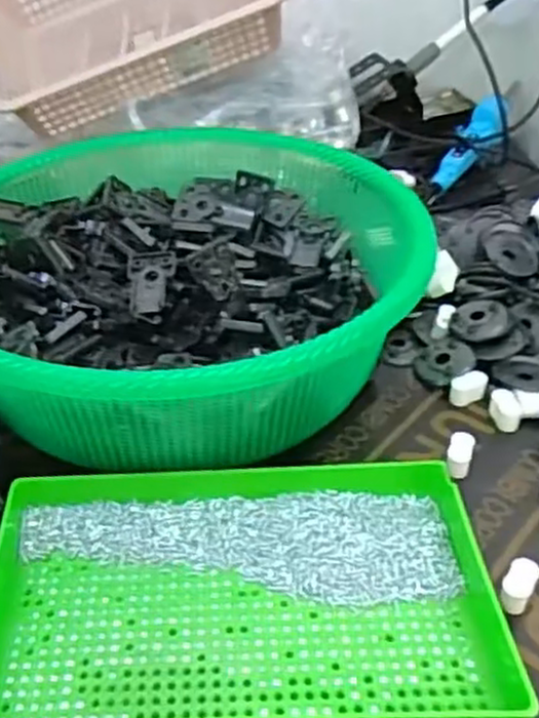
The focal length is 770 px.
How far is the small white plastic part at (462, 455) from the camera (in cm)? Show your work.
Edges: (466, 431), (454, 479)
Physical span ≈ 3.0 cm
Apparent span = √((466 − 454)² + (479 − 431)²) = 49 px
Depth = focal length × physical span ÷ apparent span = 770 × 3.0 ÷ 49 = 47.1 cm
